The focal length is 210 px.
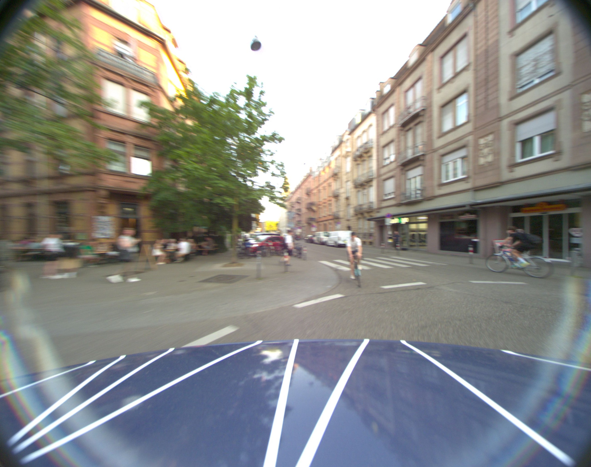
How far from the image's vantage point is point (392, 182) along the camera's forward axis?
2067cm

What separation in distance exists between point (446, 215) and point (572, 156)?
244 inches

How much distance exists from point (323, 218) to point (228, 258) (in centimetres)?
2955

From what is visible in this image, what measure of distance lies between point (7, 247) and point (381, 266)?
17.8 meters

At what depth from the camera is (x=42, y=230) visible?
13648 mm

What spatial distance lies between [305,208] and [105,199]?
45.7m

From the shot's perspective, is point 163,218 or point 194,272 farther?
point 163,218

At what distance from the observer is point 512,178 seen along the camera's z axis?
10865 mm

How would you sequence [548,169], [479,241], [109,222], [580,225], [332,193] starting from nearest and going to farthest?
[580,225], [548,169], [479,241], [109,222], [332,193]

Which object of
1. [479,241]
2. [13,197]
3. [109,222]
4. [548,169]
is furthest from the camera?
[13,197]

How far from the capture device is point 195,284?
23.1ft

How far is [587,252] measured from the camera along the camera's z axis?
832 cm

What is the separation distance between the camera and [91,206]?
502 inches

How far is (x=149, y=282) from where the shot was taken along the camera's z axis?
744 centimetres

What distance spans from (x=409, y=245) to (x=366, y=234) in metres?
7.44

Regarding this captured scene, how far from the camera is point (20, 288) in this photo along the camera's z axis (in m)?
6.87

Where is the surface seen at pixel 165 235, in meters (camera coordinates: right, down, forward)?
(-9.89, -0.03, 15.63)

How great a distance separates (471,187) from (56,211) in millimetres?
26873

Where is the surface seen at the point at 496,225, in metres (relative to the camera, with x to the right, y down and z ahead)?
(11.04, -0.56, 11.47)

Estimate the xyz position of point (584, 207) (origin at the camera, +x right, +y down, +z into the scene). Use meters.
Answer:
(11.62, -1.13, 8.39)

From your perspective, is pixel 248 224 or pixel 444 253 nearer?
pixel 444 253

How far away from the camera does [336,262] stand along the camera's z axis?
42.0ft

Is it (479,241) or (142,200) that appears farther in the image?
(142,200)
